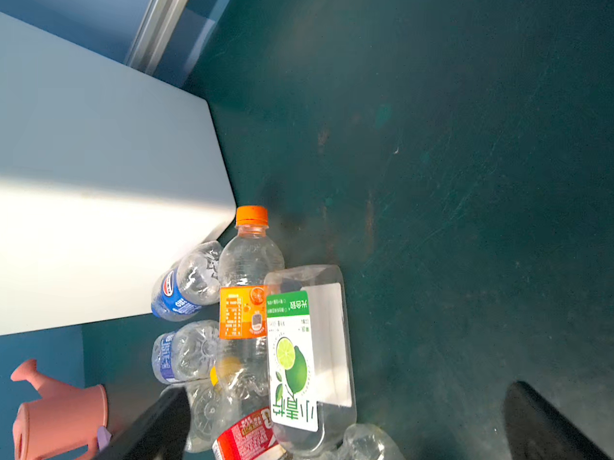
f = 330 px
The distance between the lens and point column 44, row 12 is 41.9 cm.
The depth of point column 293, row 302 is 26.1 cm.
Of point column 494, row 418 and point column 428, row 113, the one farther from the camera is point column 428, row 113.
